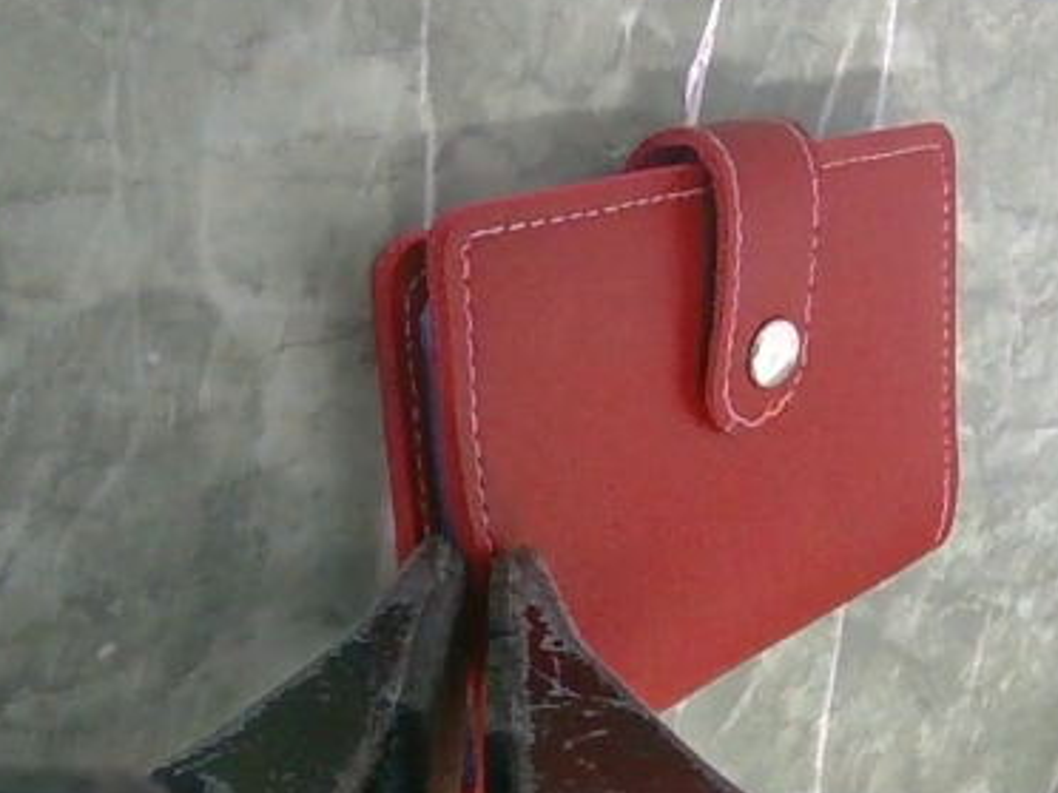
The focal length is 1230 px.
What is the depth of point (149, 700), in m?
0.129
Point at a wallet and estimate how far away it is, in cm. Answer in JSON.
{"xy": [664, 328], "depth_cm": 15.4}
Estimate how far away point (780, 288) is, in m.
0.161
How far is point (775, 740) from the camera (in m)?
0.220
